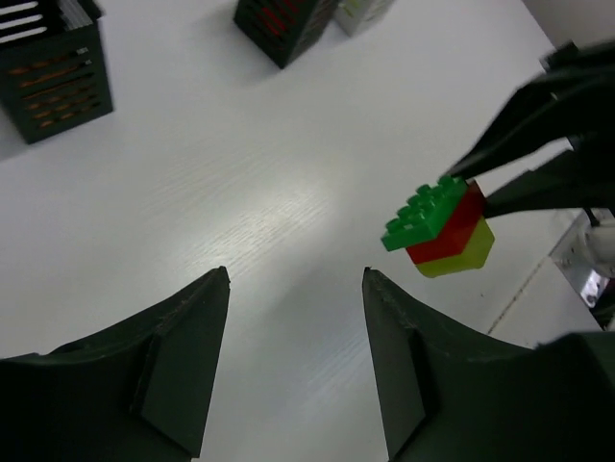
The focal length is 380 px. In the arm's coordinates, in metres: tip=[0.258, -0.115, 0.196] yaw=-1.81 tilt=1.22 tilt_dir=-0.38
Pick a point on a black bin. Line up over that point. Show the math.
Black bin: at (54, 82)
Going straight down, the gripper lands at: (226, 321)
Offset right in the picture ≈ -0.137 m
Offset up in the picture ≈ 0.151 m
Picture right, in the arm's axes = (cos(yaw), sin(yaw)) = (cos(-1.81), sin(-1.81)) = (-0.237, -0.972)
Picture up, in the arm's axes = (-sin(yaw), cos(yaw)) = (0.972, -0.237)
Move = offset right * picture right + offset up * picture up = -0.137 * (-0.237, -0.972) + 0.151 * (0.972, -0.237) = (0.179, 0.097) m
Target = tip + move = (0.258, -0.115) + (0.179, 0.097) = (0.437, -0.018) m
Length of the move = sqrt(0.179^2 + 0.097^2) = 0.204 m
Lined up before the move (within 0.02 m)? 0.204 >= 0.02, so no
